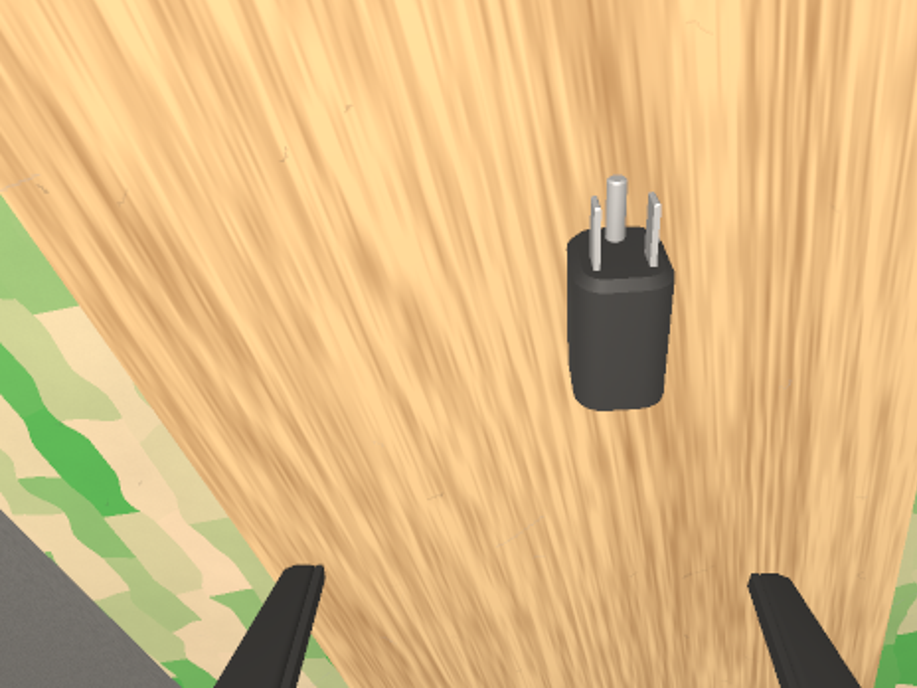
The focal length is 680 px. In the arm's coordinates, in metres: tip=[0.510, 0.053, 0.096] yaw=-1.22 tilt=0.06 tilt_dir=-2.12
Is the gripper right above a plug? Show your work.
Plug: pixel (619, 307)
Where the gripper would land: (521, 356)
Offset right in the image ≈ 0.020 m
Offset up in the image ≈ 0.037 m
Image right, in the arm's axes = (cos(yaw), sin(yaw)) = (cos(-1.22), sin(-1.22)) = (0.344, -0.939)
Image up, in the arm's axes = (-sin(yaw), cos(yaw)) = (0.939, 0.344)
Move = offset right × image right + offset up × image up = 0.020 × (0.344, -0.939) + 0.037 × (0.939, 0.344) = (0.042, -0.006) m
Target = tip + move = (0.510, 0.053) + (0.042, -0.006) = (0.552, 0.047) m
Distance to move = √(0.042² + (-0.006)²) = 0.042 m
Lined up (within 0.02 m)? 0.042 ≥ 0.02, so no
